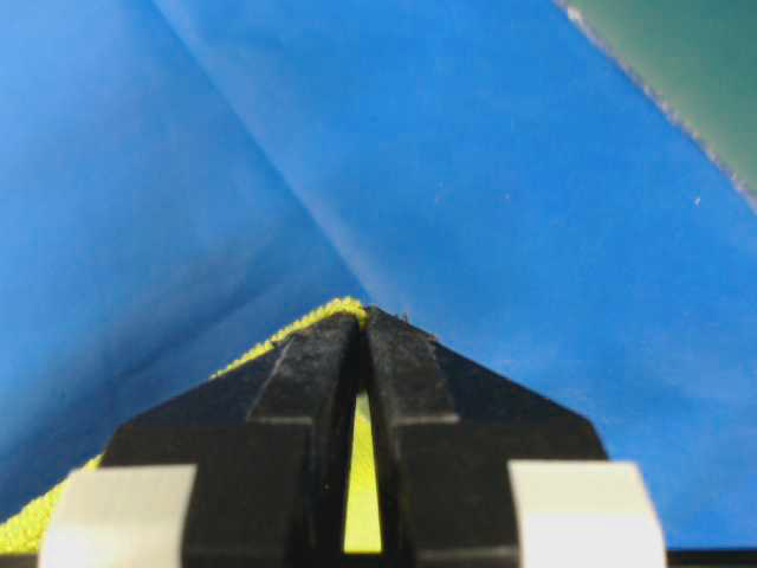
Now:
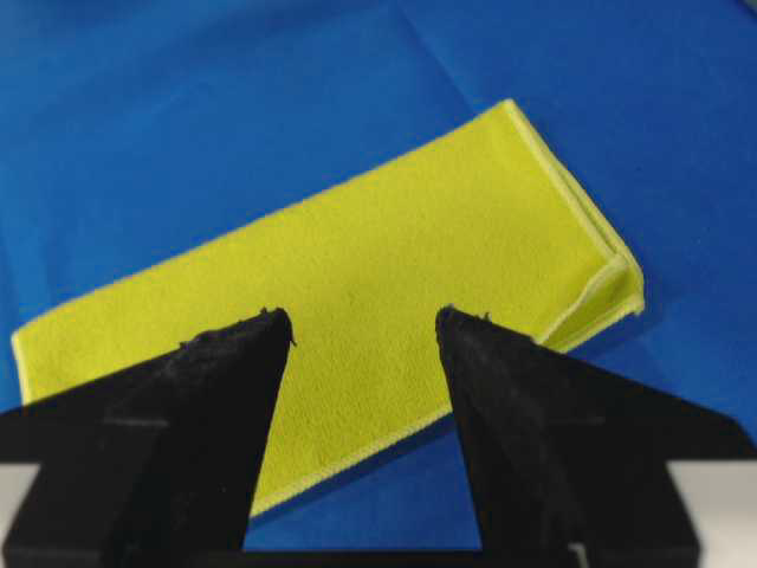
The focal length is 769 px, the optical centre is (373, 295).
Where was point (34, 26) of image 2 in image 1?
out of view
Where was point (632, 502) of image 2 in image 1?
on the gripper
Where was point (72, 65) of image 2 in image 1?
out of view
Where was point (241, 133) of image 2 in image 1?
out of view
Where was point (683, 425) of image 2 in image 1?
on the gripper
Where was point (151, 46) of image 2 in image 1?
out of view
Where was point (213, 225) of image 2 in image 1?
out of view
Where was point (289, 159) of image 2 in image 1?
out of view
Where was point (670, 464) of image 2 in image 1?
on the gripper
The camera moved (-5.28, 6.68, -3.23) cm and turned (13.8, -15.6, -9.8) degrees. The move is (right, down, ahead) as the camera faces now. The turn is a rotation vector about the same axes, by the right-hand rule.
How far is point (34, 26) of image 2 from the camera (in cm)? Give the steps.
Match in image 1: out of view, so can't triangulate
Depth ≈ 59.5 cm
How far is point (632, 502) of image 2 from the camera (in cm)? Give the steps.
Match in image 1: it moves with the camera, so can't triangulate
Depth ≈ 7.6 cm
